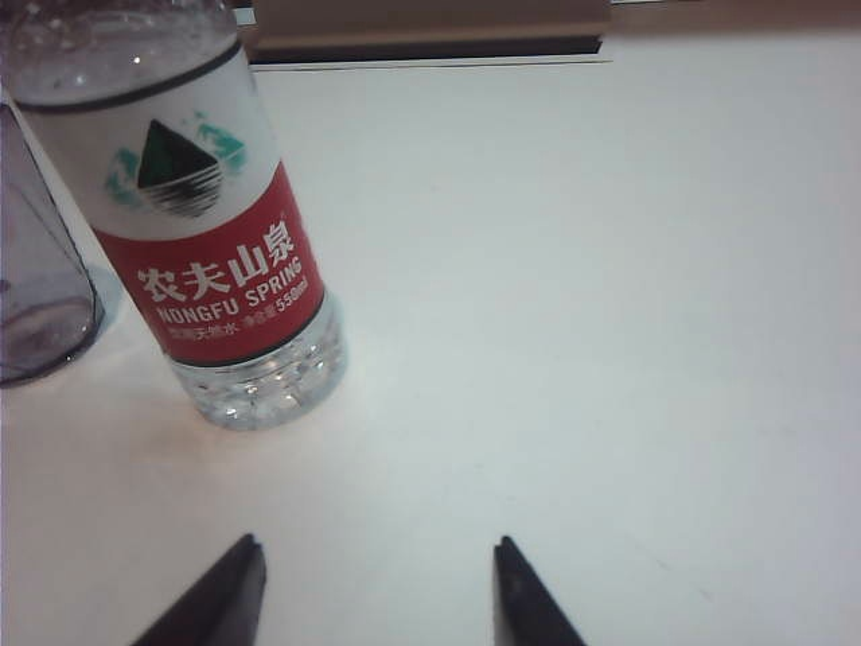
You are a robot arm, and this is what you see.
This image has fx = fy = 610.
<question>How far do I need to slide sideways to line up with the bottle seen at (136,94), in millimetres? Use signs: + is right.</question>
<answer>-68</answer>
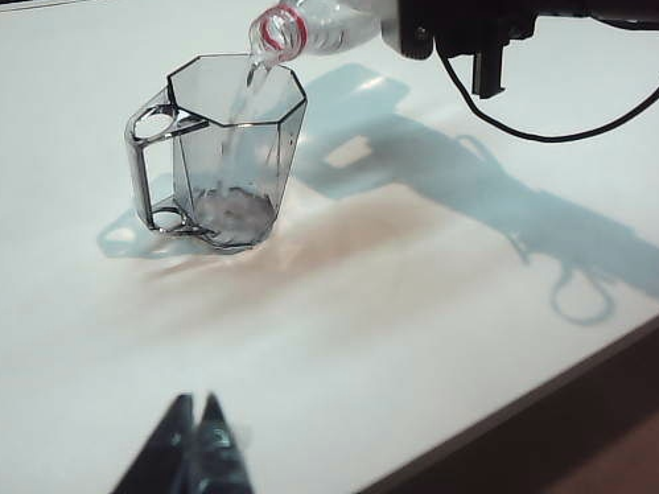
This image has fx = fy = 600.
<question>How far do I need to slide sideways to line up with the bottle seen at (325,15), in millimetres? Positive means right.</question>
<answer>+50</answer>
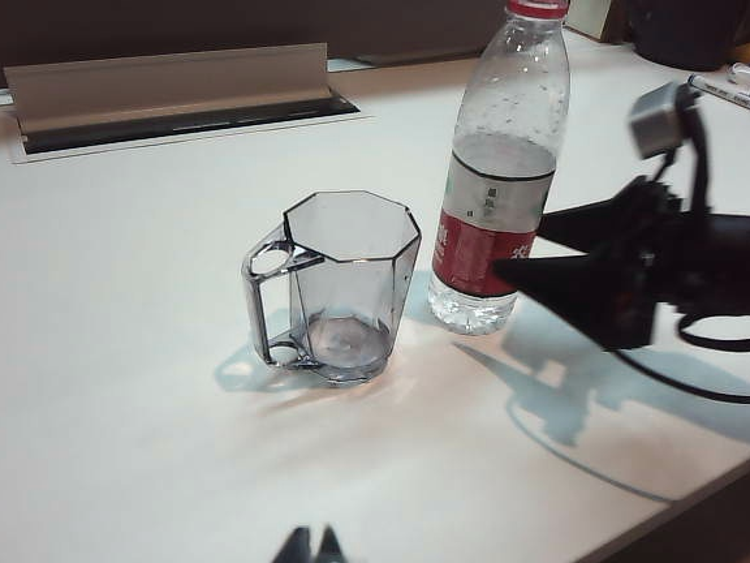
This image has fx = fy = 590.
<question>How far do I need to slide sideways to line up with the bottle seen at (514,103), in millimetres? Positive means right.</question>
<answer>+90</answer>
